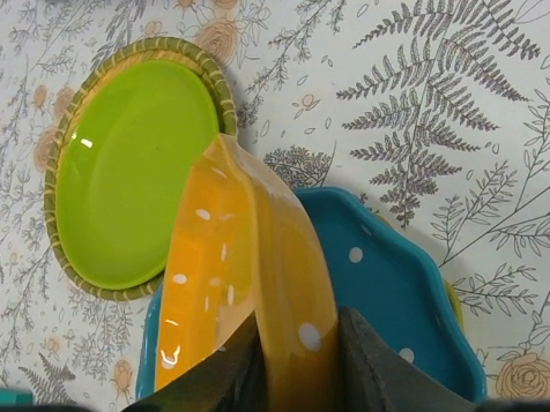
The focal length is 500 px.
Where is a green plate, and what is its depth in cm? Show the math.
Position in the image: (147, 128)
Edge pixels: (85, 279), (172, 62)
Size in the image = √((172 − 85)² + (279 − 62)²) = 234 px
True size ≈ 15.1 cm
Depth = focal length × true size ÷ size in the image = 500 × 15.1 ÷ 234 = 32.3 cm
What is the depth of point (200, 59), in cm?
30.7
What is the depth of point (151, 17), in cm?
37.3
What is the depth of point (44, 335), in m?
0.386
